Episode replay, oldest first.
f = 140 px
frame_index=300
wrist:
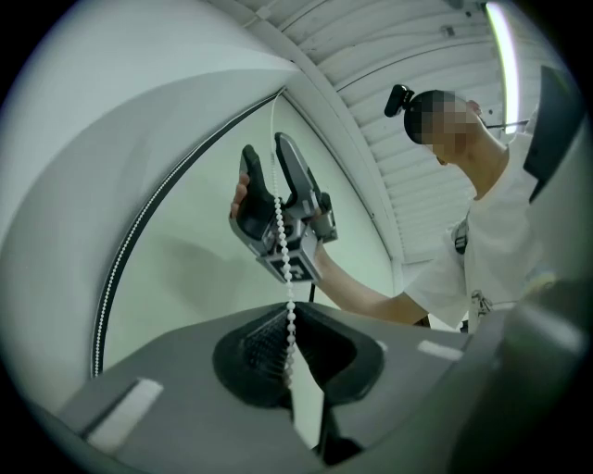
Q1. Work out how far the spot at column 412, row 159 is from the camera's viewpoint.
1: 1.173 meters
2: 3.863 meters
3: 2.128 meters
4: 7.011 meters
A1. 1: 1.173 meters

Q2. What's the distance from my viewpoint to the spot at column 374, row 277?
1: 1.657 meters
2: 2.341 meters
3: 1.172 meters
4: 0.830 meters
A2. 3: 1.172 meters

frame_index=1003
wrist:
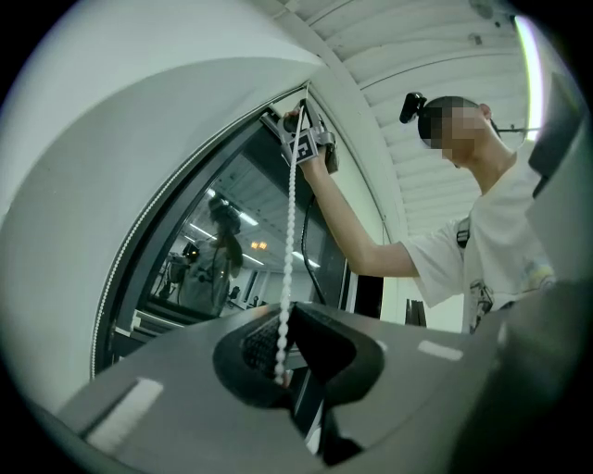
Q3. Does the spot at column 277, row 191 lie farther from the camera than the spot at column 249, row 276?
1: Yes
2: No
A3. 1: Yes

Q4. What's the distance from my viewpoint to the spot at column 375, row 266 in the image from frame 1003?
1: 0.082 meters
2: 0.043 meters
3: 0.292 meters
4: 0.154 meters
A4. 3: 0.292 meters

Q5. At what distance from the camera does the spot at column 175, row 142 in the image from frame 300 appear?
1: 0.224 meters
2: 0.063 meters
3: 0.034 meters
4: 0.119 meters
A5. 1: 0.224 meters

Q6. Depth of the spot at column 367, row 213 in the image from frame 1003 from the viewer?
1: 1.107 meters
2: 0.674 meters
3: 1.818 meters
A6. 1: 1.107 meters

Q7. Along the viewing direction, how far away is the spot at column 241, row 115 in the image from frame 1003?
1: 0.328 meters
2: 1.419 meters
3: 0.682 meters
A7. 1: 0.328 meters

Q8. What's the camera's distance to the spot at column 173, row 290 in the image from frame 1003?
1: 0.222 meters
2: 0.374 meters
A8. 1: 0.222 meters

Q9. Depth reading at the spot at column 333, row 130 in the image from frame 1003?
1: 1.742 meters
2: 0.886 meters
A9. 2: 0.886 meters

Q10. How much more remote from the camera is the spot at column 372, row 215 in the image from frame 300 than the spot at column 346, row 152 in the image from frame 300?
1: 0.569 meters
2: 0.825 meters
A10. 1: 0.569 meters

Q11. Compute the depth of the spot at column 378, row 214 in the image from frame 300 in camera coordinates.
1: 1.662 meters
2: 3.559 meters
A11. 1: 1.662 meters

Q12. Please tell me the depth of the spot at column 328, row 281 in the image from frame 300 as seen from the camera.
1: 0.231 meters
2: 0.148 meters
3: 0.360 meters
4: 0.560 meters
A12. 1: 0.231 meters

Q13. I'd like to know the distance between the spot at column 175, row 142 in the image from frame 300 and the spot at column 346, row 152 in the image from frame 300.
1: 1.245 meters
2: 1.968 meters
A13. 1: 1.245 meters

